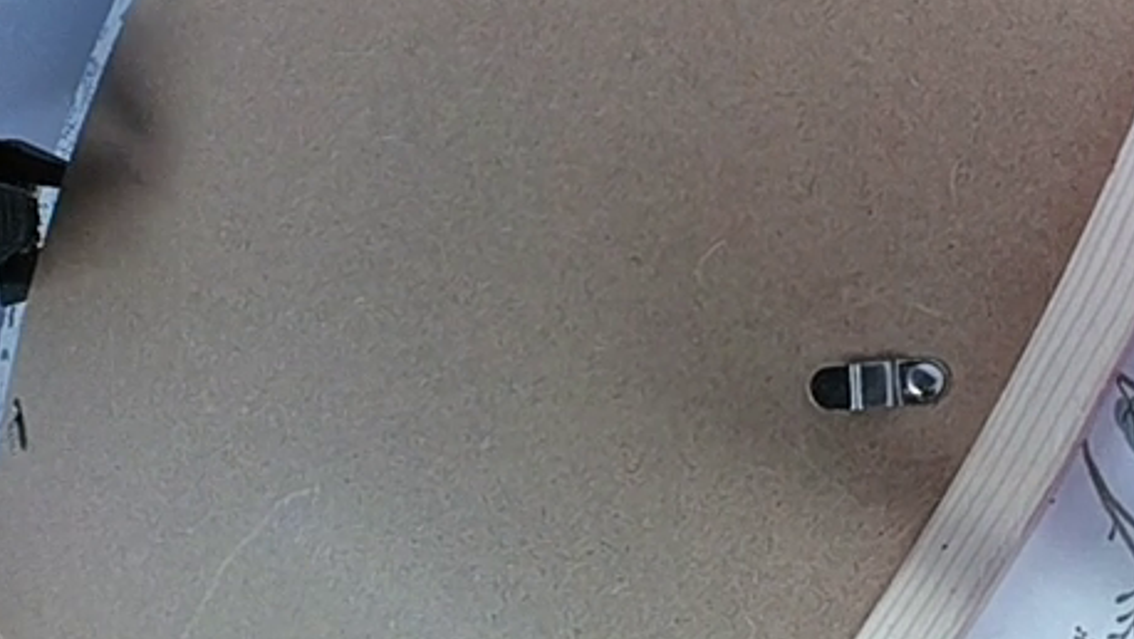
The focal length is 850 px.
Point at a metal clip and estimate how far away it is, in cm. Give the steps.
Position in the image: (882, 385)
Endpoints: (810, 392), (950, 376)
Apparent size = sqrt((950 - 810)**2 + (392 - 376)**2) = 141 px
Physical size ~ 2.5 cm
Depth = focal length * physical size / apparent size = 850 * 2.5 / 141 = 15.1 cm
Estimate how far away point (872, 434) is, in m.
0.144
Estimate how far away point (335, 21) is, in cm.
22.6
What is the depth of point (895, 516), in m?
0.140
